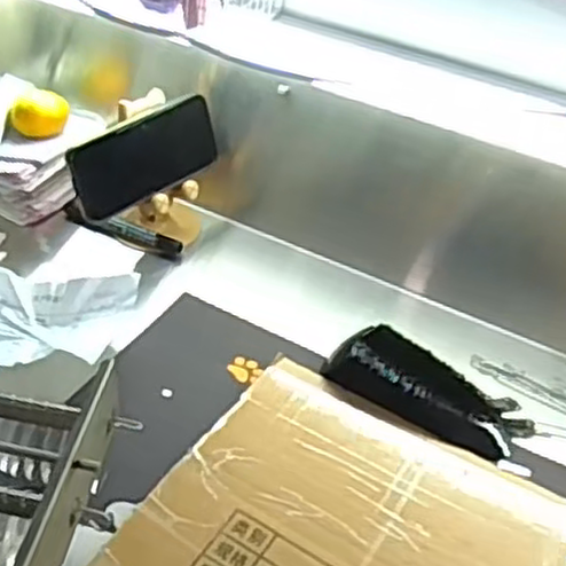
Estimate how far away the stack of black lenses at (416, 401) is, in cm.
67.6
